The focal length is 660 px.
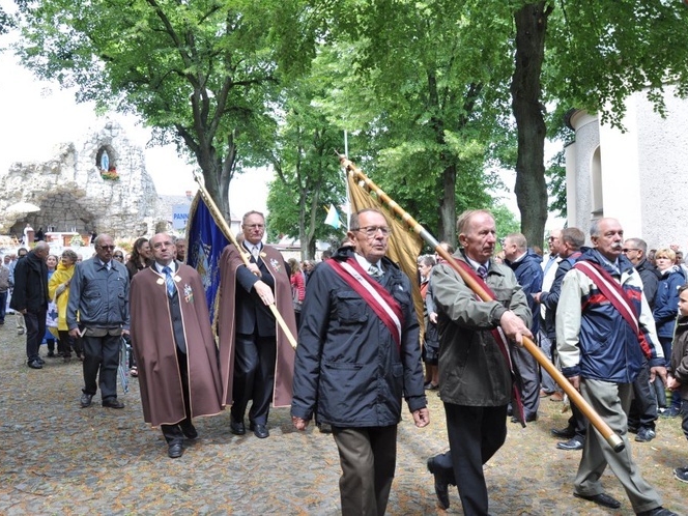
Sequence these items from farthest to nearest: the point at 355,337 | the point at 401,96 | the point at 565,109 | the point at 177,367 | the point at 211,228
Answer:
the point at 565,109, the point at 401,96, the point at 211,228, the point at 177,367, the point at 355,337

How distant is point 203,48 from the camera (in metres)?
19.6

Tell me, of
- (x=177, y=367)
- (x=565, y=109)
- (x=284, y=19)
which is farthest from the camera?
(x=565, y=109)

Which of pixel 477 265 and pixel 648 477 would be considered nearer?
pixel 477 265

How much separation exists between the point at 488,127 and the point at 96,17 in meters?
11.5

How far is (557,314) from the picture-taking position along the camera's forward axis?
4.74 meters

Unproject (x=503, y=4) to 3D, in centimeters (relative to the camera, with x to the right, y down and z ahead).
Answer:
(222, -353, 922)

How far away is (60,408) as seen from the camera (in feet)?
26.6

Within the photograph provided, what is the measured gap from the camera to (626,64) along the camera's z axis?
1123 centimetres

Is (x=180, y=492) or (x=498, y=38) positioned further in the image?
(x=498, y=38)

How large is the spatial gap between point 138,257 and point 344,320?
24.6 feet

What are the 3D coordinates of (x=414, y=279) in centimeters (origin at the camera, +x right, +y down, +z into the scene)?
(63, 19, 583)

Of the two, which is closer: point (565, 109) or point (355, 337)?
point (355, 337)

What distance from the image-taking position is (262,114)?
23.4 m

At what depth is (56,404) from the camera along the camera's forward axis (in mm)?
8361

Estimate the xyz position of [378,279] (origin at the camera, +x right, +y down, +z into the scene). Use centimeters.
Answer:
(21, 13, 400)

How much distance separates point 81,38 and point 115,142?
1467 inches

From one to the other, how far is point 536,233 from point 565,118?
55.2ft

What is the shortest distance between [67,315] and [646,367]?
6522mm

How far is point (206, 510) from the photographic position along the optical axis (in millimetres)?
4672

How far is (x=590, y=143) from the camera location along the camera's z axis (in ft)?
79.5

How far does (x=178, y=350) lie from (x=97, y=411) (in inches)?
89.9

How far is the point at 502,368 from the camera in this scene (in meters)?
3.96
